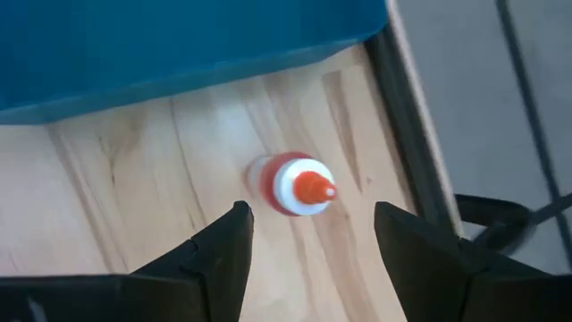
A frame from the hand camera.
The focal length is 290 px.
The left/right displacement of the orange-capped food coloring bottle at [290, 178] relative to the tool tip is 0.9 cm to the left.
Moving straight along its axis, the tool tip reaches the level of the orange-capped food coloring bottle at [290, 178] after 2.7 cm.
